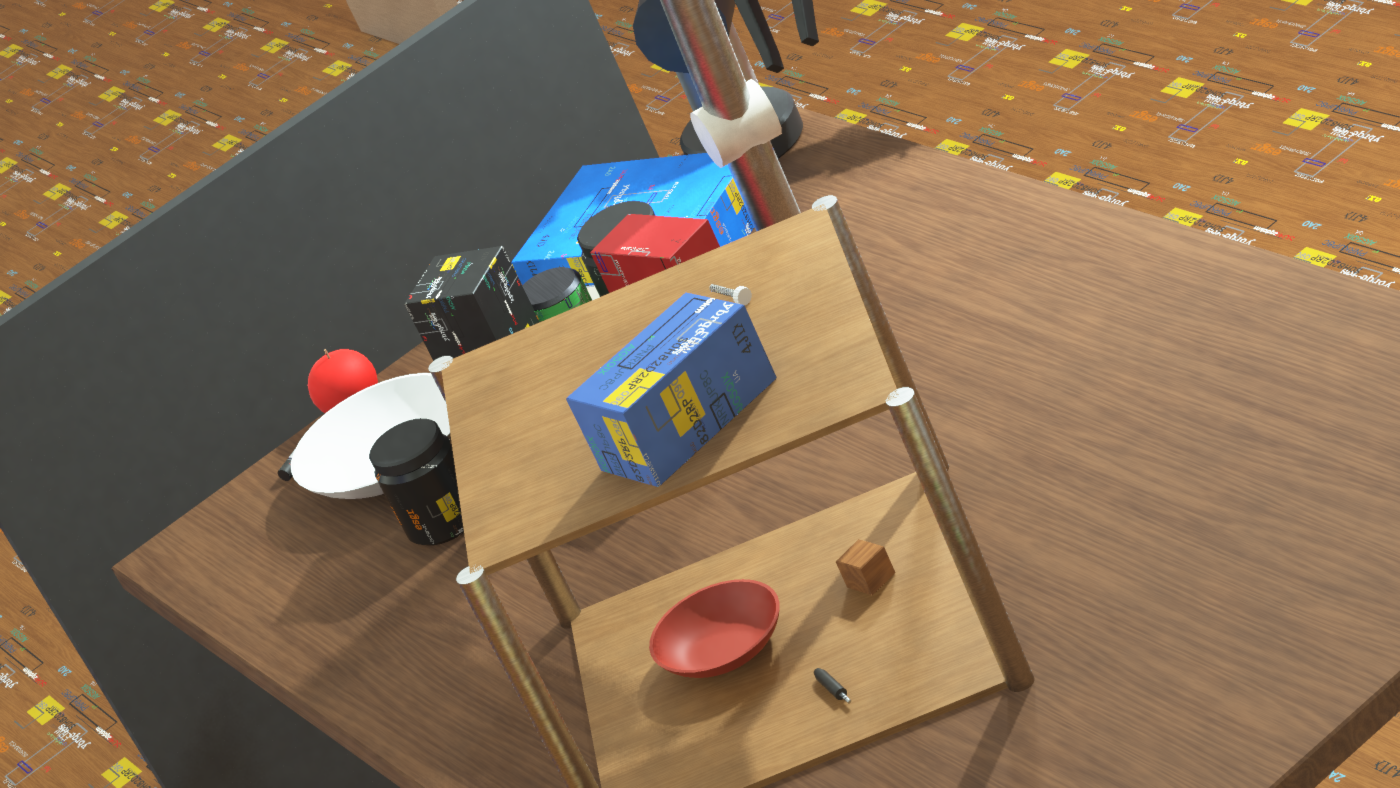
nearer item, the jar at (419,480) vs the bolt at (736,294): the bolt
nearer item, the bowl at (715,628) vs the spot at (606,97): the bowl at (715,628)
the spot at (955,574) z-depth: 8.4 feet
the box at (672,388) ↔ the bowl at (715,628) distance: 1.2 feet
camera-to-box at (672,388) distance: 7.5 feet
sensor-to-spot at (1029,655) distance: 8.0 feet
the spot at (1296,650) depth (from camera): 7.6 feet
